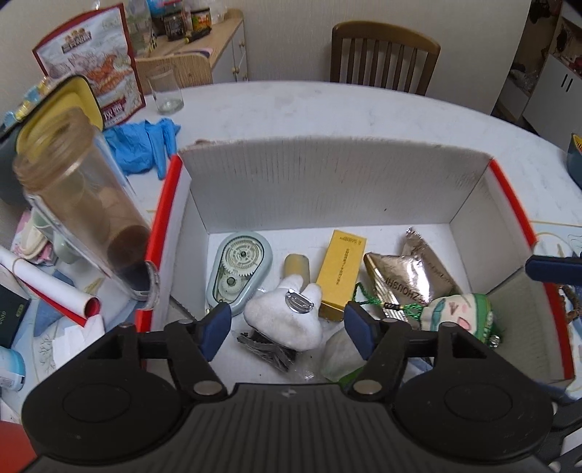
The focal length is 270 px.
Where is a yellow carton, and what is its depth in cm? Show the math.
Pixel: (340, 271)
Endpoints: (325, 318), (350, 233)
Size in pixels = sqrt((350 - 325)**2 + (318 - 233)**2) = 89 px
Actual size ~ 7.6 cm
Depth = focal length * actual size / size in pixels = 270 * 7.6 / 89 = 23.1 cm
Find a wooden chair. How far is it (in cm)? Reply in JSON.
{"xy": [388, 34], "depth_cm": 76.1}
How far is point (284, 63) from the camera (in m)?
0.955
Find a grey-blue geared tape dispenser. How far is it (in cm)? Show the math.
Pixel: (238, 271)
Endpoints: (214, 261), (262, 282)
Size in pixels = sqrt((262 - 214)**2 + (282 - 261)**2) = 52 px
Actual size ~ 4.8 cm
Depth = focal length * actual size / size in pixels = 270 * 4.8 / 52 = 24.9 cm
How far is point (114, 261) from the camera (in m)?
0.173
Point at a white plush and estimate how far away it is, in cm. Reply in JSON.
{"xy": [280, 324], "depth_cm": 14.9}
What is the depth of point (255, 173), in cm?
21.3
